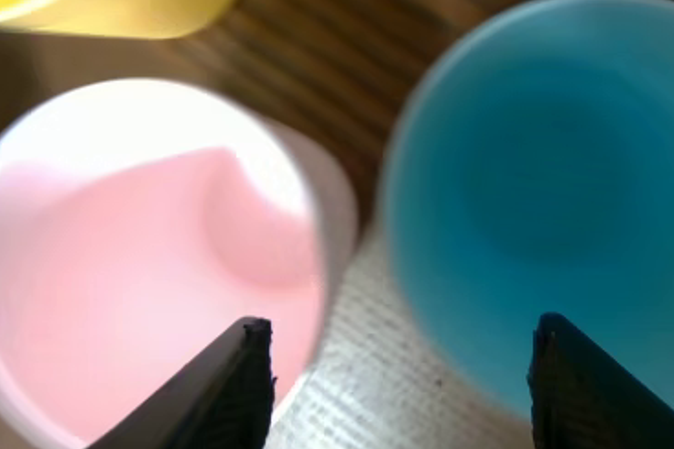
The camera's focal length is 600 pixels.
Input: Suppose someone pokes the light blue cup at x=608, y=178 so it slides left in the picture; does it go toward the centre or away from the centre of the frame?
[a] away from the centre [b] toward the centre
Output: [b]
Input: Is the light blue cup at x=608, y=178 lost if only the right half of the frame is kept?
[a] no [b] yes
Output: [a]
